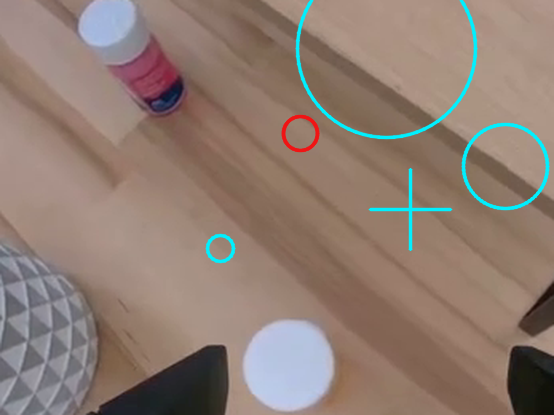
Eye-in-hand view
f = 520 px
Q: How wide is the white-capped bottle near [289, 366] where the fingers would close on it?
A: 4.6 cm.
